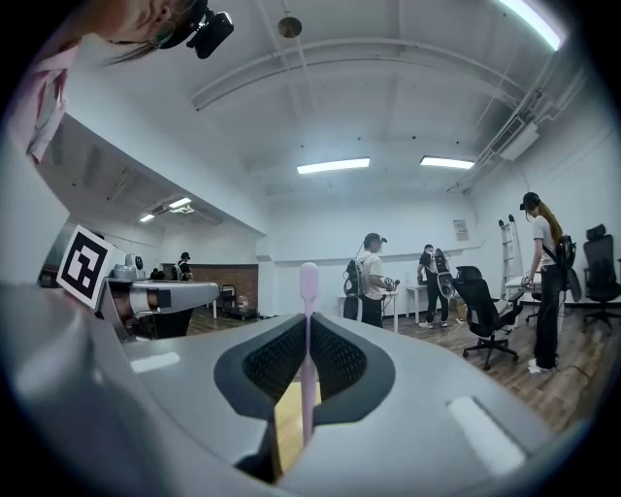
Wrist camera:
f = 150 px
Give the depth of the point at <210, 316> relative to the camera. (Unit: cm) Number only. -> 308.6
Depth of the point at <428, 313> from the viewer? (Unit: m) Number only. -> 2.159
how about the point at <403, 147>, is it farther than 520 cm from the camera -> no
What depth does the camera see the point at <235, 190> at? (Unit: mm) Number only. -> 2571
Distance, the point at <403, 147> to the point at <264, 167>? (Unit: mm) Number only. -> 2948
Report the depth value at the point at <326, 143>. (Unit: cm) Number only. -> 242.2
